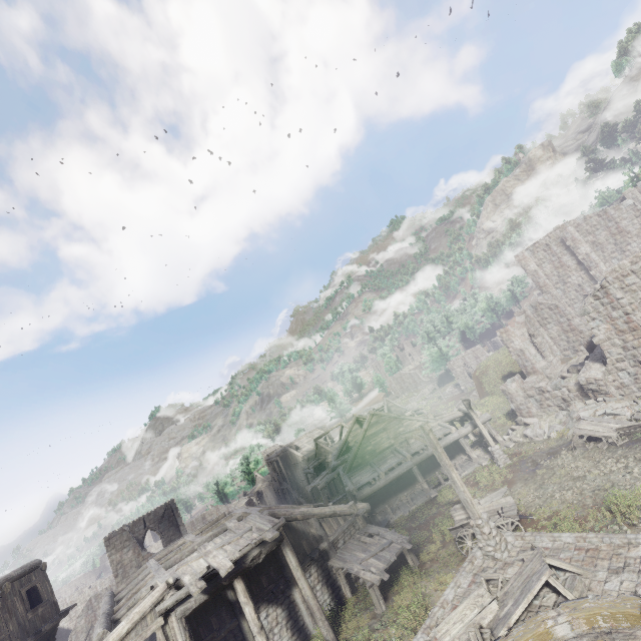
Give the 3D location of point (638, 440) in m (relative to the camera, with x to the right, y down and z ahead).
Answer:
(15.70, 5.91, 15.82)

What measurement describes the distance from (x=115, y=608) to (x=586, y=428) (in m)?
24.9

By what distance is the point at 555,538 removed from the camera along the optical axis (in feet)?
33.4

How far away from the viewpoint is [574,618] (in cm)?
687

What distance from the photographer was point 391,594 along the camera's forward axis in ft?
47.7

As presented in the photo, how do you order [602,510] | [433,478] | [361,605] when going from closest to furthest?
[602,510] < [361,605] < [433,478]

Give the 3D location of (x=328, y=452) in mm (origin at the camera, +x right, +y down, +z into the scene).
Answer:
(1052, 18454, 44906)

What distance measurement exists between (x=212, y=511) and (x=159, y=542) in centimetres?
997

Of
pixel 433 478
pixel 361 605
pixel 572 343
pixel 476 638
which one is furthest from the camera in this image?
pixel 572 343

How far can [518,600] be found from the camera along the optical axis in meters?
8.01

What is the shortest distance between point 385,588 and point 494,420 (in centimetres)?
1927

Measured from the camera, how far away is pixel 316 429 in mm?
61656

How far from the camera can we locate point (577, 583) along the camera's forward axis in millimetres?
8164

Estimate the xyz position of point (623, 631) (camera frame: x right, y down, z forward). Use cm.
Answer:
(598, 614, 633)

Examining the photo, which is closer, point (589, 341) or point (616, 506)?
point (616, 506)

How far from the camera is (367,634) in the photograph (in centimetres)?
1246

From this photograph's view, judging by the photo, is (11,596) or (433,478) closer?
(11,596)

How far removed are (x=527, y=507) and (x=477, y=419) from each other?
665cm

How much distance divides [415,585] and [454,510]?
4078mm

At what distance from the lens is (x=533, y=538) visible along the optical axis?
10.7m

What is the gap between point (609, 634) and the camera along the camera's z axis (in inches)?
252

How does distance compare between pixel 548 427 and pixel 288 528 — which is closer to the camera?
pixel 288 528

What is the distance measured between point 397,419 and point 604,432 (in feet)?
41.6
